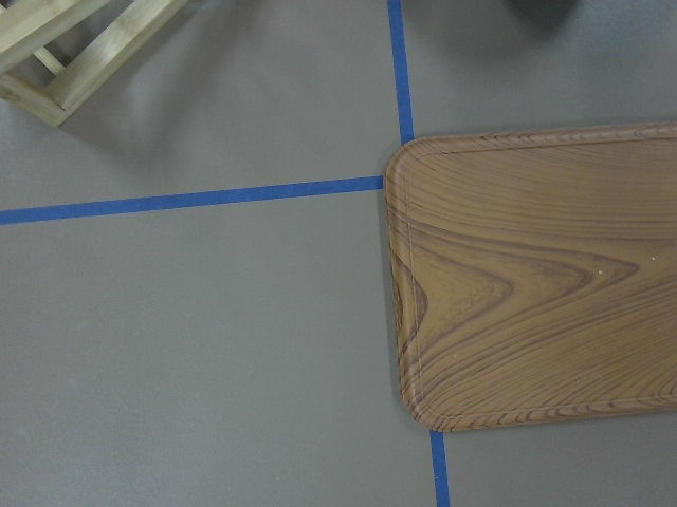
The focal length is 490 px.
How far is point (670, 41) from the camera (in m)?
0.379
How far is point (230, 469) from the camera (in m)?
0.365
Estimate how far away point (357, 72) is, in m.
0.370
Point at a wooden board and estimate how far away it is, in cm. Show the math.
Pixel: (534, 238)
Edge pixels: (529, 133), (547, 421)
Size in pixels = √((547 − 529)² + (421 − 133)²) = 289 px
True size ≈ 21.3 cm
Distance = focal length × true size / size in pixels = 490 × 21.3 / 289 = 36.1 cm
